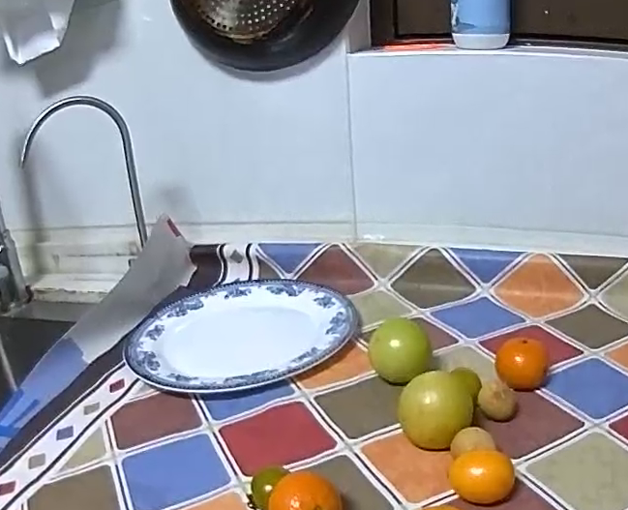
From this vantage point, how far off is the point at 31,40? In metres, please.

Close to 0.677 m.

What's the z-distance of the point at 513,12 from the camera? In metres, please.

I'd estimate 0.589 m.

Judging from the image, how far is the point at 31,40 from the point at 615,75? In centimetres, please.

Around 68.5 cm, point to point.

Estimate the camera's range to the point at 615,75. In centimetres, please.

Maybe 51.1 cm.

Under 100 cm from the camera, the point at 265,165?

Yes

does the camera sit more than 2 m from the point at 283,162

No

